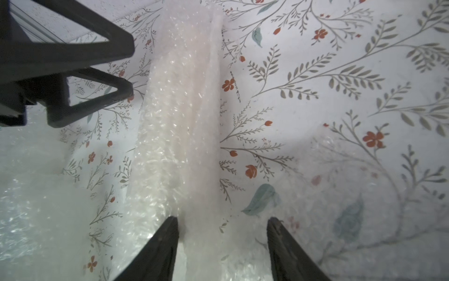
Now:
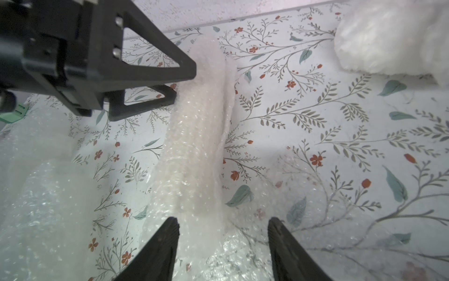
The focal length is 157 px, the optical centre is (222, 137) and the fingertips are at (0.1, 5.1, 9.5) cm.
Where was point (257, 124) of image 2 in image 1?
[276, 98]
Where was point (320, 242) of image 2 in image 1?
[392, 265]
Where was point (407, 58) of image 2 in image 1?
out of view
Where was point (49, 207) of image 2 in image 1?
[21, 234]
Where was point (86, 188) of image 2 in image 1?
[72, 202]
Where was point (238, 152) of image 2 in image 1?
[252, 139]
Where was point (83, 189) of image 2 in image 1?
[67, 203]
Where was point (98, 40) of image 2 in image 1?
out of view
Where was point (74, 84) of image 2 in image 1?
out of view
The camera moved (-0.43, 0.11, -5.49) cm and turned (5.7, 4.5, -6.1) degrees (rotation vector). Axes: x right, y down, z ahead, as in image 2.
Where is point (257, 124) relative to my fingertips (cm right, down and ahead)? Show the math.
In image 1: (276, 98)
Lens distortion: small
With the camera's turn undone = (276, 98) rotated by (-5.7, -4.5, 6.1) degrees = (265, 120)
Shift in x = 265 - 257 = 8 px, too small to triangulate
Depth ≈ 22.4 cm
Right of the camera ≈ 5.0 cm
Down from the camera ≈ -1.7 cm
Offset = (right, down, depth) - fingertips = (5.0, -1.7, 22.4) - (0.1, 5.1, 9.5) = (4.9, -6.8, 12.9) cm
Would the fingertips close on that exact spot? no
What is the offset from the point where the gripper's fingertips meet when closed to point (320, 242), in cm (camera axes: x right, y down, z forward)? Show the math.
In image 1: (392, 265)
Lens distortion: small
With the camera's turn undone = (392, 265) rotated by (-5.7, -4.5, 6.1) degrees = (366, 299)
Shift in y = 299 - 242 = 57 px
Pixels from centre = 299 - 137 = 162 px
Depth = (focal length × move down - pixels from centre × move ahead) / shift = (157 × 0.11 - 162 × (-5.49)) / 57 = (17.27 - (-889.38)) / 57 = 906.65 / 57 = 15.9 cm
Right of the camera ≈ 10.0 cm
Down from the camera ≈ 9.9 cm
Offset = (right, down, depth) - fingertips = (10.0, 9.9, 15.9) - (0.1, 5.1, 9.5) = (9.9, 4.8, 6.4) cm
Would the fingertips close on that exact spot? no
